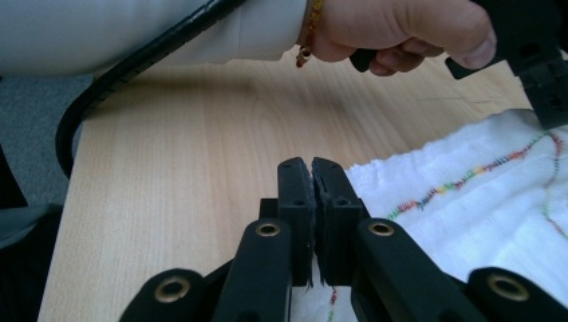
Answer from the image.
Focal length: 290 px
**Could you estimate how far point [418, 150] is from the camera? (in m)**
About 0.224 metres from the camera.

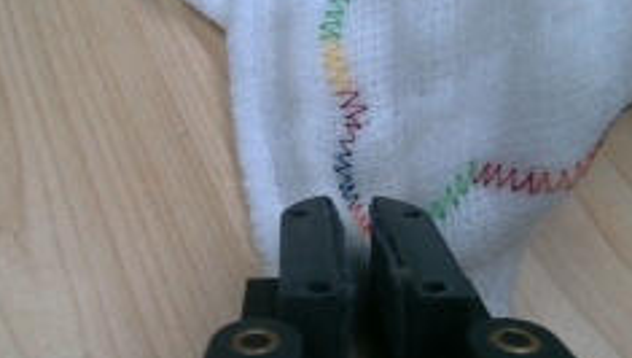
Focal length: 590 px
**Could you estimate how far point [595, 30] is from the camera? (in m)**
About 0.091 metres from the camera.

